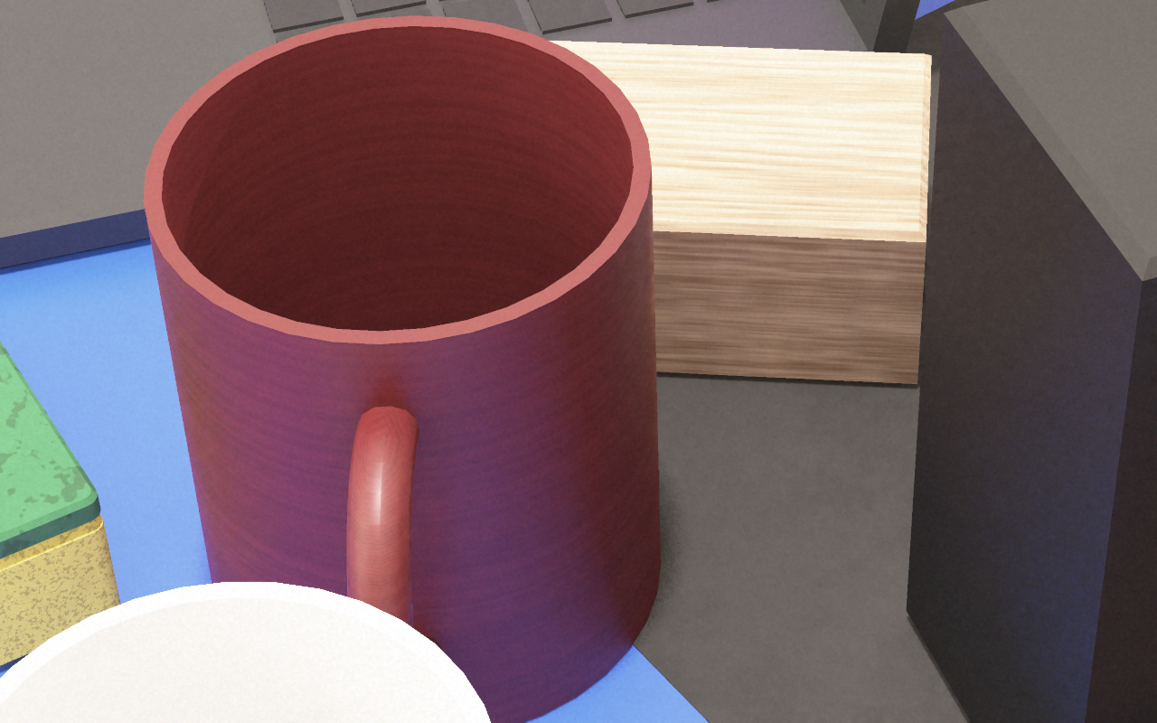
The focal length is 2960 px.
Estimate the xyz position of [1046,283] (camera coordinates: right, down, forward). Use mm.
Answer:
(69, -12, 438)

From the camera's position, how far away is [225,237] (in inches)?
20.76

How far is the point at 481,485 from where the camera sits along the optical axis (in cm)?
48.6

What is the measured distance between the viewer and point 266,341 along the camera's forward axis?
467 millimetres

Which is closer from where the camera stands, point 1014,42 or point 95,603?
point 1014,42

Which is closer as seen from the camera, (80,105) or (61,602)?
(61,602)

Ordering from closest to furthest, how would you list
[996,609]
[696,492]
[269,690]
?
[269,690], [996,609], [696,492]

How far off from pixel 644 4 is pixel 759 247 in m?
0.113

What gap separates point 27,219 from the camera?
61.7 cm

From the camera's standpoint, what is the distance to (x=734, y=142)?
0.582m

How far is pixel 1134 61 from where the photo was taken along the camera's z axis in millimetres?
436

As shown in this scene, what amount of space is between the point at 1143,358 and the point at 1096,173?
0.089 feet

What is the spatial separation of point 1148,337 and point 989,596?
96 millimetres

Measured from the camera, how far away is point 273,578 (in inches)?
20.10

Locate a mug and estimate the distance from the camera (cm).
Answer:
[455, 417], 47.4 cm

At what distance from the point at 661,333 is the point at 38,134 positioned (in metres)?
0.149

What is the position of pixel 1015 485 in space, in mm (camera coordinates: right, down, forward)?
(70, 20, 472)

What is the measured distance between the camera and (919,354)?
595 mm
